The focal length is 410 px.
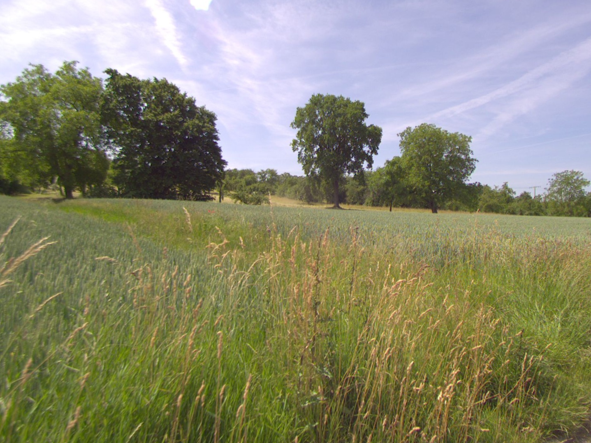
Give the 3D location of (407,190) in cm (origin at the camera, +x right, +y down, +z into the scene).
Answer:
(1824, -486, 6555)

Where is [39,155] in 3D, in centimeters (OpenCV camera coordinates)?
(-2620, -656, 4293)

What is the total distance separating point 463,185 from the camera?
67.2m

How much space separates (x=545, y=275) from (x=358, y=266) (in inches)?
96.7

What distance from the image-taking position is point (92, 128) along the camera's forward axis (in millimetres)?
37951

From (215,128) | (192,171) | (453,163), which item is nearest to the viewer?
(192,171)

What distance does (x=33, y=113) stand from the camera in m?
37.5

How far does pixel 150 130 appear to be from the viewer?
39.6m

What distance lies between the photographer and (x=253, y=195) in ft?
165

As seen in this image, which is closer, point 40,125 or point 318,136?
point 40,125

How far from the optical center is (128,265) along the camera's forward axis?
12.8 feet

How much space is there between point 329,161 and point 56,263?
65300mm

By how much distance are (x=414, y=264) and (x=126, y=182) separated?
3977 centimetres

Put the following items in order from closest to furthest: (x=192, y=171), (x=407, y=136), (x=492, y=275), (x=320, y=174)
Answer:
1. (x=492, y=275)
2. (x=192, y=171)
3. (x=407, y=136)
4. (x=320, y=174)

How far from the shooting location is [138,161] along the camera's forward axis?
1521 inches

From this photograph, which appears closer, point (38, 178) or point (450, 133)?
point (38, 178)

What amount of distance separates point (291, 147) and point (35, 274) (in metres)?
71.4

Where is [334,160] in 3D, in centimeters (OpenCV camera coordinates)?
(651, -977, 6744)

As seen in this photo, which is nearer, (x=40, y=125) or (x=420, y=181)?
(x=40, y=125)

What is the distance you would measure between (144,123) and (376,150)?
40322 millimetres

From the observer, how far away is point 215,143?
43574 mm

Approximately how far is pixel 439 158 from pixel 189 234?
6313 centimetres

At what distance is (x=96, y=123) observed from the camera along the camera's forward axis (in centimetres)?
3859
